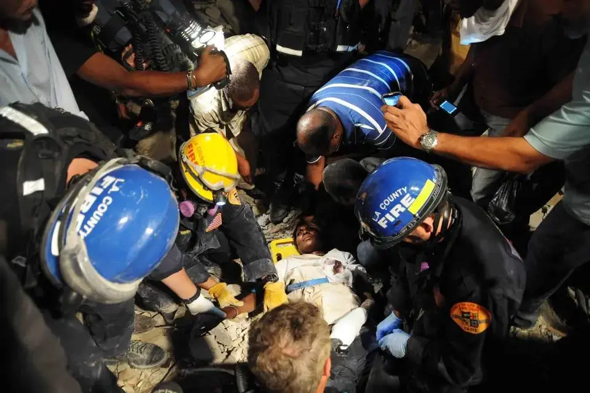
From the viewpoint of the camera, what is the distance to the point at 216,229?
353 centimetres

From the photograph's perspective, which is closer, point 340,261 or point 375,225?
point 375,225

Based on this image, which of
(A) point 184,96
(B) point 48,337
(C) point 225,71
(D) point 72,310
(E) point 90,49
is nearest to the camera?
(B) point 48,337

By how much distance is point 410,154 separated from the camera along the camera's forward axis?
4090 millimetres

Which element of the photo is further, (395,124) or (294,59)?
(294,59)

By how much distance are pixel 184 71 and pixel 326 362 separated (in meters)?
2.58

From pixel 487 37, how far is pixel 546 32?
1.39ft

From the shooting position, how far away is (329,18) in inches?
156

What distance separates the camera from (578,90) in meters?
2.07

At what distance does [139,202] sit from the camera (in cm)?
159

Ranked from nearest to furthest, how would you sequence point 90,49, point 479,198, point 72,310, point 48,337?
point 48,337, point 72,310, point 90,49, point 479,198

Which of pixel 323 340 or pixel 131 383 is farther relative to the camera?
pixel 131 383

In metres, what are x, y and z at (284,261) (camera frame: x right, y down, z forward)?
(-0.09, 0.59, 3.65)

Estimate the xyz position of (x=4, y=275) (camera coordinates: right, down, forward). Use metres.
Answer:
(-0.88, 0.24, 1.22)

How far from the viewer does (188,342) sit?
3.36 meters

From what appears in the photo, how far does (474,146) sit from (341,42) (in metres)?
2.17

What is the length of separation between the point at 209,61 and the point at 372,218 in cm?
180

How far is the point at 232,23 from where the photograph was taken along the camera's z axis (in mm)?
5824

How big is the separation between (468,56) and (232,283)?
3146 mm

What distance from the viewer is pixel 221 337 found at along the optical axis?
342 centimetres

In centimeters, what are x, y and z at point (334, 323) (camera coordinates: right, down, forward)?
(31, 98, 311)

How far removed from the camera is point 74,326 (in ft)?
6.11

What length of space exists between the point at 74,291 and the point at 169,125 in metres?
3.66
